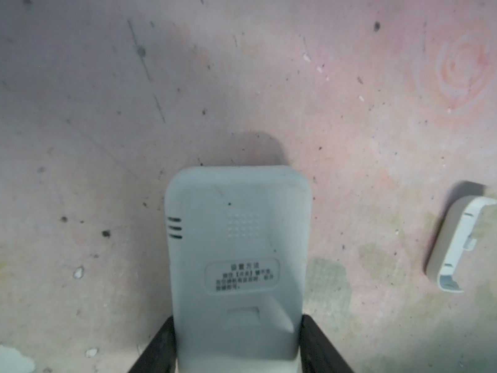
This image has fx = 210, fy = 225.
What horizontal-and-vertical displacement aligns the gripper with the small white cover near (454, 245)?
[A] left by 13.2 centimetres, up by 1.1 centimetres
[B] right by 13.2 centimetres, up by 1.1 centimetres
B
Would the gripper still be short of the small white cover after advancing 7 centimetres in the direction it points?
[A] Yes
[B] No
B
In this image, how far are the gripper's fingertips from the white remote control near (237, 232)?
[A] 4.8 centimetres
[B] 2.6 centimetres
A
